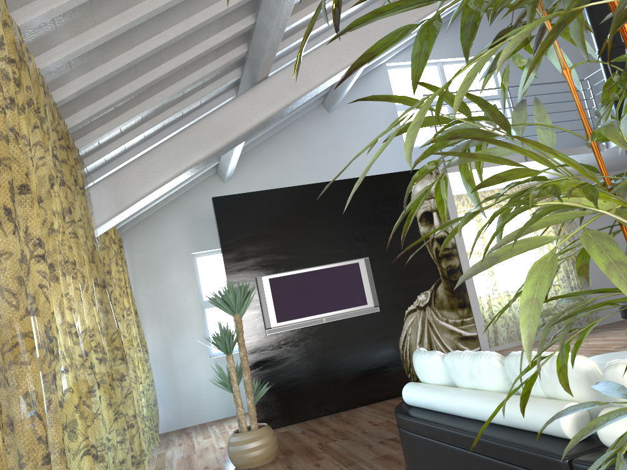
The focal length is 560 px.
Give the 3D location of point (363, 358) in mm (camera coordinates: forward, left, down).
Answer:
(6297, -572, 1404)

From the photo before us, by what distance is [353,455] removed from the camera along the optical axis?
4249 mm

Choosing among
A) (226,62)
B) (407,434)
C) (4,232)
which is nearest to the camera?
(407,434)

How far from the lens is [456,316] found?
6.67m

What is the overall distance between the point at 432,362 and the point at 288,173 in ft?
18.8

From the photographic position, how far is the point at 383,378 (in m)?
6.31

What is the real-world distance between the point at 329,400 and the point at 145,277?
3.08 metres

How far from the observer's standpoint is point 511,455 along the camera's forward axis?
2035 mm

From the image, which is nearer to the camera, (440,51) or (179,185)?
(179,185)

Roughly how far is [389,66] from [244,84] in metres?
4.61

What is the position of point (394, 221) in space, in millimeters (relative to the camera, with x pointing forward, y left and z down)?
(6704, -979, -162)

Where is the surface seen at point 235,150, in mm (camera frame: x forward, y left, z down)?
(6645, 933, -1007)

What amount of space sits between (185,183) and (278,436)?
351 centimetres

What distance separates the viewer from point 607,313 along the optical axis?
916 cm

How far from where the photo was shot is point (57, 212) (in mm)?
10560

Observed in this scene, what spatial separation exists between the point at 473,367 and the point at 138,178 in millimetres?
3096

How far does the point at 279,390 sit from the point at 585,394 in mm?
4449

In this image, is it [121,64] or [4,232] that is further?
[4,232]

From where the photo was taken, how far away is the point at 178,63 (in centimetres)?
403

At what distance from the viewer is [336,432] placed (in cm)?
518

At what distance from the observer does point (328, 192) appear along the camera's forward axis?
21.5 ft

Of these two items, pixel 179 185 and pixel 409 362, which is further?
pixel 179 185

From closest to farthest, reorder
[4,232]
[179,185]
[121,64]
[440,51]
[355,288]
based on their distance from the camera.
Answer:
[121,64]
[355,288]
[179,185]
[440,51]
[4,232]
